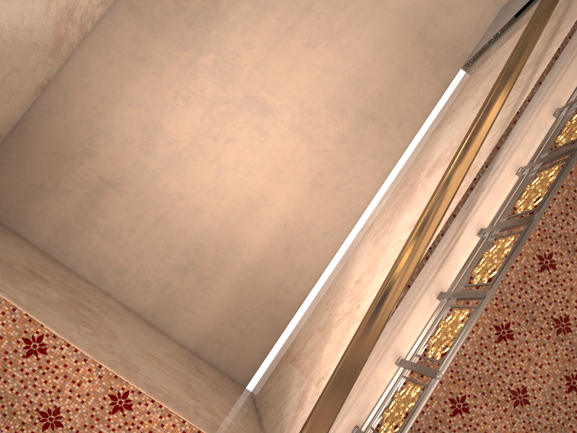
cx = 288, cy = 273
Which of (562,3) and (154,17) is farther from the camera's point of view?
(154,17)

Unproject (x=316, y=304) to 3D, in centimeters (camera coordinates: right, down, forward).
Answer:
(32, 35, 552)

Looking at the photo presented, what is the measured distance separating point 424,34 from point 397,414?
5.62 metres

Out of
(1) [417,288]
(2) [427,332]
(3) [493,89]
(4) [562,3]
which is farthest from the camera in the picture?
(4) [562,3]

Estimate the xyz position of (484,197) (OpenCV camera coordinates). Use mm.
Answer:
(1156, -450, 2922)

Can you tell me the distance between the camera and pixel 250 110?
6.04m

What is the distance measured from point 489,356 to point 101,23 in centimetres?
565

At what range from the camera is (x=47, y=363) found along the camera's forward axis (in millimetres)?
2768

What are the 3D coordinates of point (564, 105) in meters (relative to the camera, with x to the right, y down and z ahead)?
(1.63, -0.99, 2.92)

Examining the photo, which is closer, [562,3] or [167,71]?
[562,3]

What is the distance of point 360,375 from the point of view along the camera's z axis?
9.39ft

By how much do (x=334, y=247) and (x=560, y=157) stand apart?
11.9 ft

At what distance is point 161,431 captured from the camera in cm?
282

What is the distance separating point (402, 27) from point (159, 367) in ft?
17.2

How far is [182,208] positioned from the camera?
5.87 m

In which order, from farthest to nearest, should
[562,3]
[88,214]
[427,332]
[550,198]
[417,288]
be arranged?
[88,214] > [562,3] > [417,288] > [427,332] > [550,198]

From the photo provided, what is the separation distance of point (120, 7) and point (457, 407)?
19.0 feet

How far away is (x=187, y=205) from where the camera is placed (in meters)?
5.88

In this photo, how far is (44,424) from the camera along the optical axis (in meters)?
2.75

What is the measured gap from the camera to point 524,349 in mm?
3130

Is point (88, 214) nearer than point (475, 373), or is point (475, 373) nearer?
point (475, 373)

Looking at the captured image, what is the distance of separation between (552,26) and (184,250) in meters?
4.16

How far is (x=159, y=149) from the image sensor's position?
19.3 ft
